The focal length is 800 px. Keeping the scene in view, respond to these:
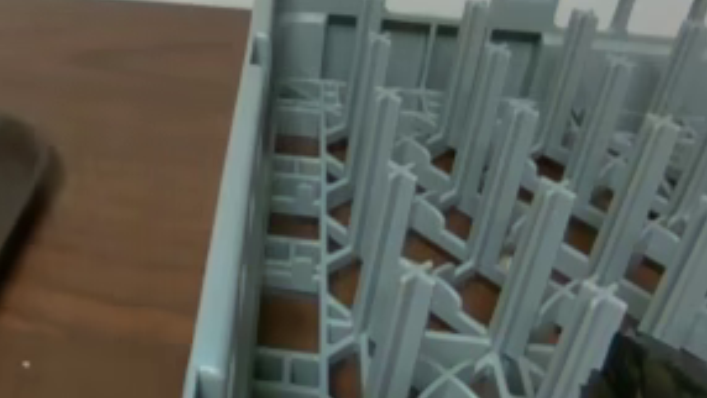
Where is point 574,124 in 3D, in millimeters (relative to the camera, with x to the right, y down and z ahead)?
(119, -43, 478)

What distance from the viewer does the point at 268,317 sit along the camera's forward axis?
334 mm

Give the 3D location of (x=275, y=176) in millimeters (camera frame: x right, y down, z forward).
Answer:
(-40, -11, 401)

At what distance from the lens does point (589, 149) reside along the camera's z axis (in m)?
0.406

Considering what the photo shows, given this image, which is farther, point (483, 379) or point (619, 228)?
point (619, 228)

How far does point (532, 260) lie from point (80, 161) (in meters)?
0.237

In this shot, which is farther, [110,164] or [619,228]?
[110,164]

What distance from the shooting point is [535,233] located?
0.295m

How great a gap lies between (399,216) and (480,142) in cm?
12.2

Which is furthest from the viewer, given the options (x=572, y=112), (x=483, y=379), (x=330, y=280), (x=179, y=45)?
(x=179, y=45)

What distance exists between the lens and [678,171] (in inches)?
18.34

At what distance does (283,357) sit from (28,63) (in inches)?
11.76

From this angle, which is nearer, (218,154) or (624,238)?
(624,238)

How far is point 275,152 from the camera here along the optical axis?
438mm

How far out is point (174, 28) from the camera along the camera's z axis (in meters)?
0.561

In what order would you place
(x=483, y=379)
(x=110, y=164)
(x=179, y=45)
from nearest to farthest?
(x=483, y=379) < (x=110, y=164) < (x=179, y=45)

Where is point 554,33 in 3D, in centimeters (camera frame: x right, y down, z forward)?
(11.2, -9.6, 48.3)

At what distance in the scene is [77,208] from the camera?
38.1 cm

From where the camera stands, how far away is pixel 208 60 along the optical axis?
1.734ft

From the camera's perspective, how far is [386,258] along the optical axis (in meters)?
0.301

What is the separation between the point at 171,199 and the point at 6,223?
0.083 metres

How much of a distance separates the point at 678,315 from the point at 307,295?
13.6 centimetres

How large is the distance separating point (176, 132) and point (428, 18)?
0.529 ft
